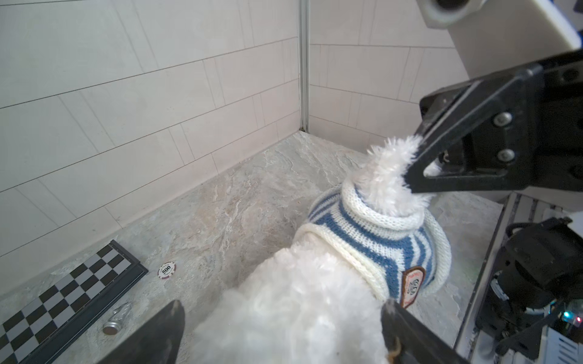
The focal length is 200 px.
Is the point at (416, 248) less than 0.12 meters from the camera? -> No.
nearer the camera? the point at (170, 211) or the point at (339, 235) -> point at (339, 235)
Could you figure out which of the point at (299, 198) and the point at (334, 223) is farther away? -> point at (299, 198)
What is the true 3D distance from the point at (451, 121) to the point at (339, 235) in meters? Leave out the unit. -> 0.094
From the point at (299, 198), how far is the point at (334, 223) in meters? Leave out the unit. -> 0.460
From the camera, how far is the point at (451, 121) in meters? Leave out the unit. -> 0.123
